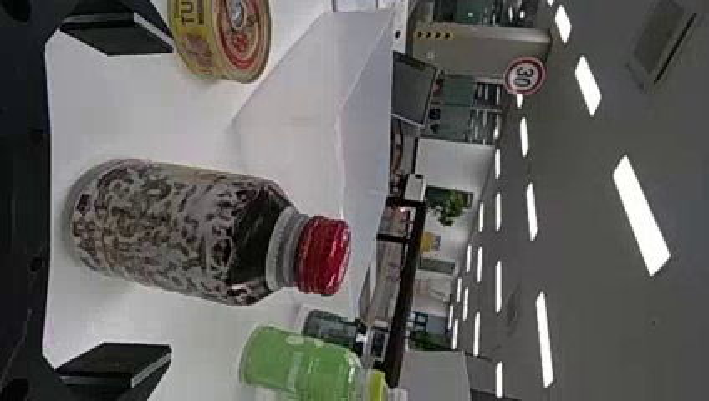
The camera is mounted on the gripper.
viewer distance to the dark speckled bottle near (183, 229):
16.0 cm
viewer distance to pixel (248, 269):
16.0 cm
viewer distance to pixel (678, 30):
300.6 cm
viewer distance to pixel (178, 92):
24.4 cm
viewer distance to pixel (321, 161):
31.8 cm
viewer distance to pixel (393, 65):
113.3 cm
